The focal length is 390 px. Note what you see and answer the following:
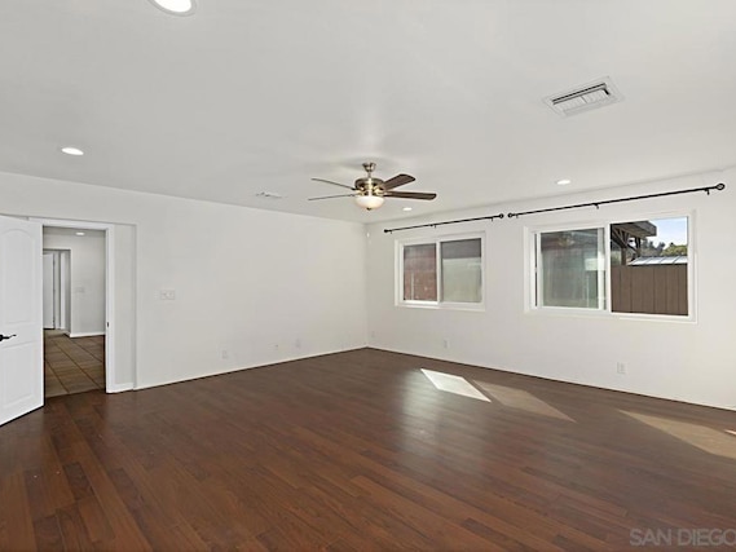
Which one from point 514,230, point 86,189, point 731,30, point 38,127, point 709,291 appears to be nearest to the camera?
point 731,30

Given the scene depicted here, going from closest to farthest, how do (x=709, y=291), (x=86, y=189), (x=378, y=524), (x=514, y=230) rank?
(x=378, y=524) → (x=709, y=291) → (x=86, y=189) → (x=514, y=230)

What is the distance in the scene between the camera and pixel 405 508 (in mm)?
2390

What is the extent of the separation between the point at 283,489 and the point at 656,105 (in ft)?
11.5

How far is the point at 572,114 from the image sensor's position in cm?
262

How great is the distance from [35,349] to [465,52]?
516 centimetres

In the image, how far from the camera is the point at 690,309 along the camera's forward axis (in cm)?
422

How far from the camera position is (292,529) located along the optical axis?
2.23 m

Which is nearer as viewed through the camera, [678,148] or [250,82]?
[250,82]

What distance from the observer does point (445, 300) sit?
680cm

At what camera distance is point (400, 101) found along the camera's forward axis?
2453 mm

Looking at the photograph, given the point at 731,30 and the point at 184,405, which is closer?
the point at 731,30

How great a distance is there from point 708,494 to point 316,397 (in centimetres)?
356

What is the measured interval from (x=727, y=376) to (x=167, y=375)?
655cm

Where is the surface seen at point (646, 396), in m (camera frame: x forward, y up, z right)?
(4.44, -1.39, 3.21)

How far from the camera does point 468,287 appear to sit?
6449 millimetres

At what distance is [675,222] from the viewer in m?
4.38

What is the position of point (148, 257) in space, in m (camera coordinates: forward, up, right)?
(5.22, 0.24, -2.85)

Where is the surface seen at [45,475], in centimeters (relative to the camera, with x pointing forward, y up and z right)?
(289, -142, -229)

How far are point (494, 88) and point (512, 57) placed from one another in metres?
0.32

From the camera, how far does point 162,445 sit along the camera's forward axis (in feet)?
11.0

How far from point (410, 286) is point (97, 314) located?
327 inches

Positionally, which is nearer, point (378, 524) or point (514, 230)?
point (378, 524)
